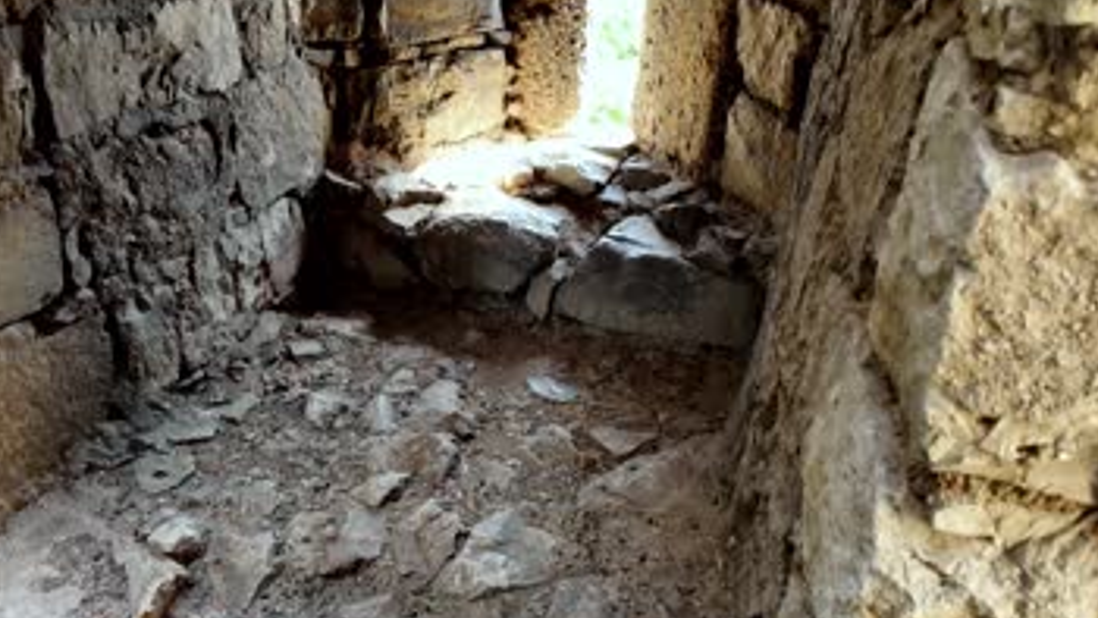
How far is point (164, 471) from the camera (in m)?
1.913
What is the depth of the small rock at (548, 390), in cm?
207.4
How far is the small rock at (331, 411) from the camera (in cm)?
206.7
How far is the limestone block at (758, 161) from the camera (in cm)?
197.6
